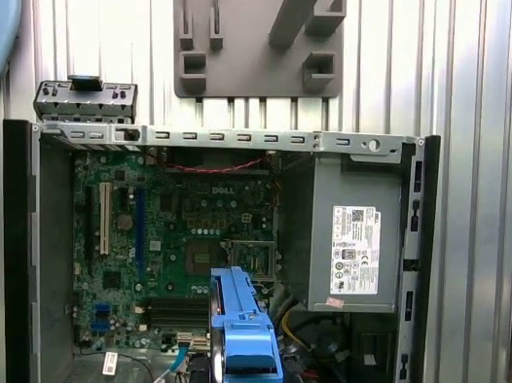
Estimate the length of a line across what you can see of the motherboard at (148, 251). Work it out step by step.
True size ~ 24.5 cm
Edge pixels: (74, 250), (276, 253)
Size in the image = sqrt((276 - 74)**2 + (253 - 250)**2) = 202 px
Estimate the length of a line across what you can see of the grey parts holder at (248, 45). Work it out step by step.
True size ~ 20.7 cm
Edge pixels: (174, 45), (342, 45)
Size in the image = 342 - 174 = 168 px
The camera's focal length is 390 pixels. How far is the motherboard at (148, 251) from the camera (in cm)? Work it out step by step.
Distance = focal length * true size / size in the image = 390 * 24.5 / 202 = 47.3 cm
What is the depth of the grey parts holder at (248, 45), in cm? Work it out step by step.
Distance = focal length * true size / size in the image = 390 * 20.7 / 168 = 48.1 cm
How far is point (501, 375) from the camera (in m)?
0.516
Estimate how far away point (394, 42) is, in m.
0.480
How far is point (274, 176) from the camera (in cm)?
46.8
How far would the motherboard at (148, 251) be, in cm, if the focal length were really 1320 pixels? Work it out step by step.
Distance = focal length * true size / size in the image = 1320 * 24.5 / 202 = 160.1 cm
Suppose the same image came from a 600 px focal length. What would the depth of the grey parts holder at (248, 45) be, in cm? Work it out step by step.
Distance = focal length * true size / size in the image = 600 * 20.7 / 168 = 73.9 cm
